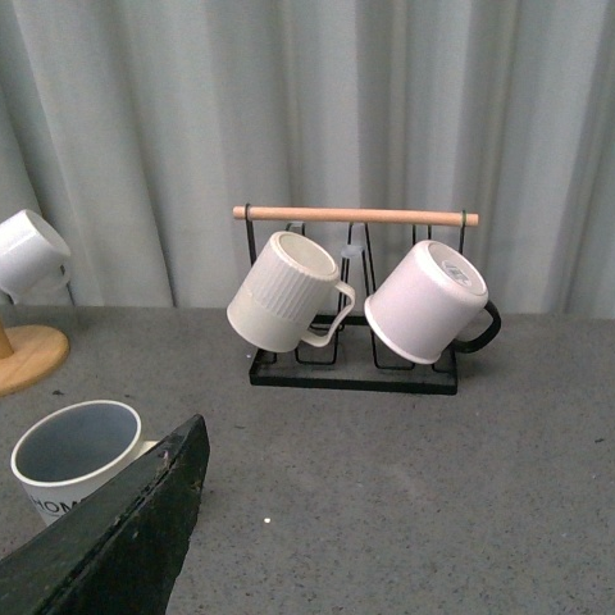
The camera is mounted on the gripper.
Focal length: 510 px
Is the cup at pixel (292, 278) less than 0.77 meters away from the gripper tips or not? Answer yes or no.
yes

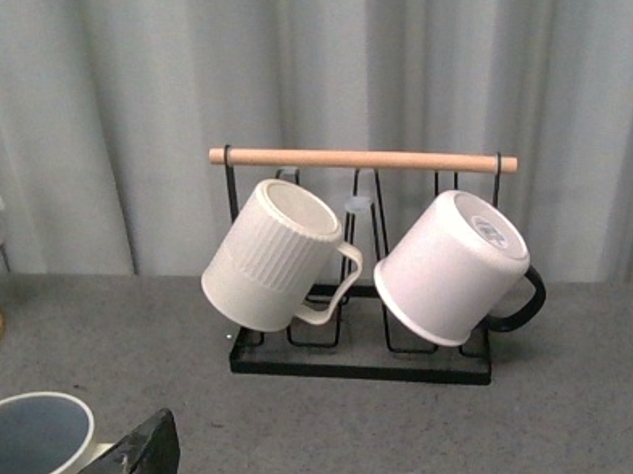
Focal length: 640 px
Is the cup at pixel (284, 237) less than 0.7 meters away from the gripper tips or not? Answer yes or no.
yes

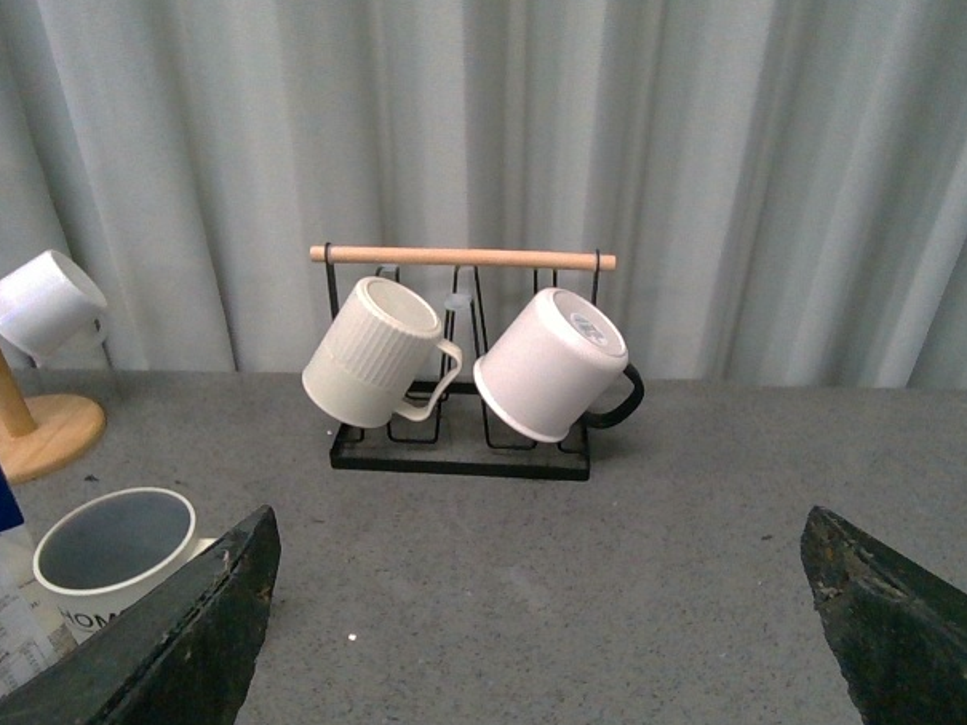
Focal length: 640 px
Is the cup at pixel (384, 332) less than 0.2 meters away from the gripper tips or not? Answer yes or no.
no

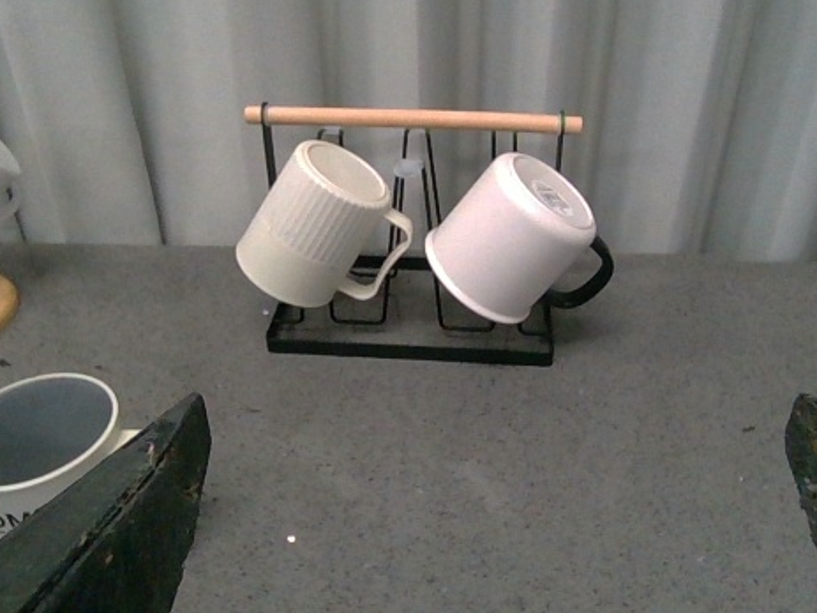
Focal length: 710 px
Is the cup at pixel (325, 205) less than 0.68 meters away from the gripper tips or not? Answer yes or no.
yes

